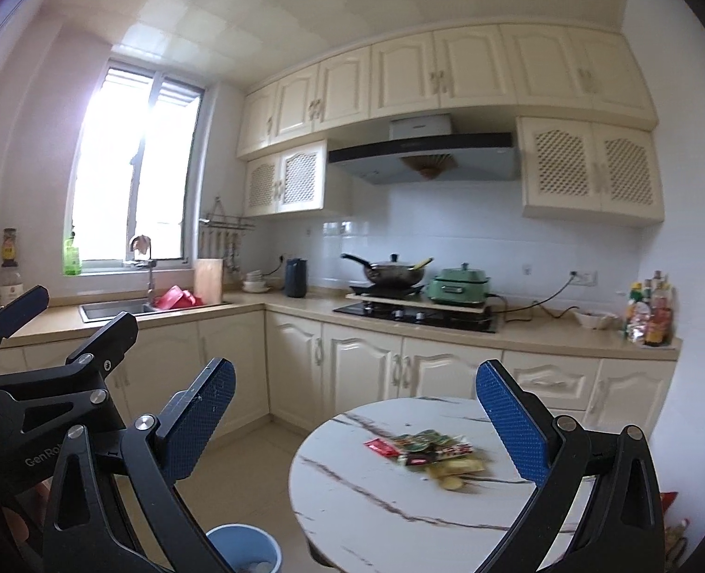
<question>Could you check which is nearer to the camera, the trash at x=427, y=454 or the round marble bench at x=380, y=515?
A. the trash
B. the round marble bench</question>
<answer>B</answer>
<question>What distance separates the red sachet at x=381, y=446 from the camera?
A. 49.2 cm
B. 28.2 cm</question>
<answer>A</answer>
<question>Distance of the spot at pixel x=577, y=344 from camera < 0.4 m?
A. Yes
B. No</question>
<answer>B</answer>
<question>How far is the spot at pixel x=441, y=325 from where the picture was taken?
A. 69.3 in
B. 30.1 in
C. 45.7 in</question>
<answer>C</answer>
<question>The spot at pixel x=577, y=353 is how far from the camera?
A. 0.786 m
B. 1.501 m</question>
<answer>A</answer>
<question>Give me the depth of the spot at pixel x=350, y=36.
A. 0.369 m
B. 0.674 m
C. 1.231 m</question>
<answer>C</answer>
